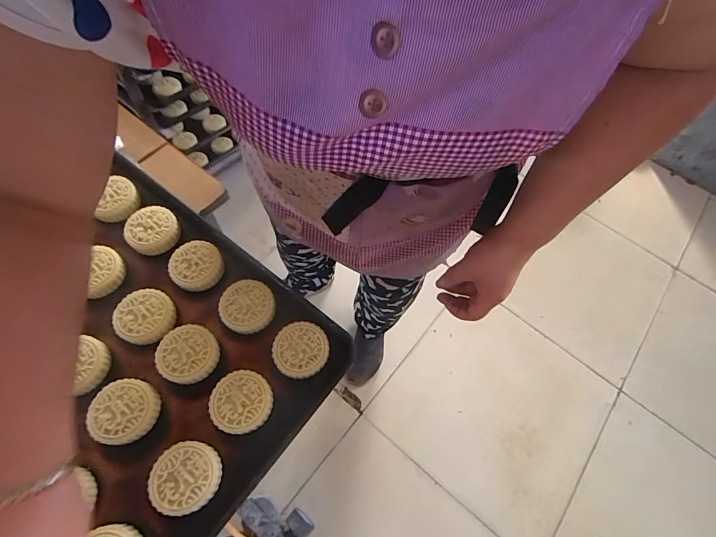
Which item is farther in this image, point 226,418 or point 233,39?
point 226,418

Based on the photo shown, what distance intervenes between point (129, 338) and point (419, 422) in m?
0.884

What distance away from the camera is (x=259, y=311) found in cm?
50.1

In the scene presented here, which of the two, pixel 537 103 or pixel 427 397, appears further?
pixel 427 397

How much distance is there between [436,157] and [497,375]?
1.103m

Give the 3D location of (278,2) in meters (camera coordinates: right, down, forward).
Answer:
(-0.038, -0.128, 0.183)

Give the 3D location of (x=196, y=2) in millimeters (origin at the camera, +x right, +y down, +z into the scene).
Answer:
(-80, -132, 189)

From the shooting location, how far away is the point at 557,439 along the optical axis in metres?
1.105

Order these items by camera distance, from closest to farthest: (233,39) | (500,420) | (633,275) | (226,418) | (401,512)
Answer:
(233,39) → (226,418) → (401,512) → (500,420) → (633,275)

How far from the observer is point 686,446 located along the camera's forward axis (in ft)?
3.752

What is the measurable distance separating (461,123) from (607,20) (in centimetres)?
8.3

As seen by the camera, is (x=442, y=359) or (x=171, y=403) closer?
(x=171, y=403)

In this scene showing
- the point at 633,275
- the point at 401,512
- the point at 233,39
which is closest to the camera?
the point at 233,39

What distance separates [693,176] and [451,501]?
1718 mm

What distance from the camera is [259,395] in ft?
1.500

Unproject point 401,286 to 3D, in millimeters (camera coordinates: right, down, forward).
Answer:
(90, 38, 763)

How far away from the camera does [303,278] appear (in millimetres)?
1116

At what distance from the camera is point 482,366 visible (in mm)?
1212

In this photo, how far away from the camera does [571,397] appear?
3.822 ft

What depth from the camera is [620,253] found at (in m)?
1.414

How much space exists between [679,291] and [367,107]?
1.694 metres

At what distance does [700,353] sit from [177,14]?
1.744 metres

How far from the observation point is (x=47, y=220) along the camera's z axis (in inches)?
9.81
